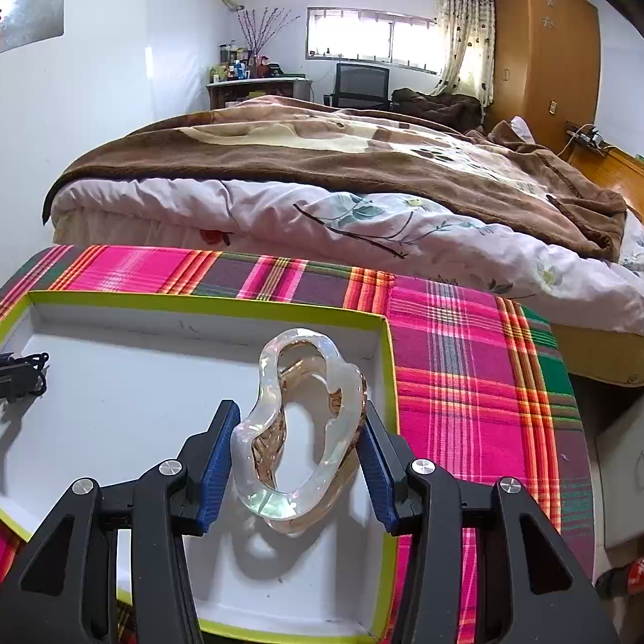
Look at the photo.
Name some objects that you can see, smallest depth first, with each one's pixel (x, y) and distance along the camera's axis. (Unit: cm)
1. brown blanket: [504, 179], 70.6 cm
2. brown blanket: [463, 113], 153.0 cm
3. black office chair: [357, 86], 180.4 cm

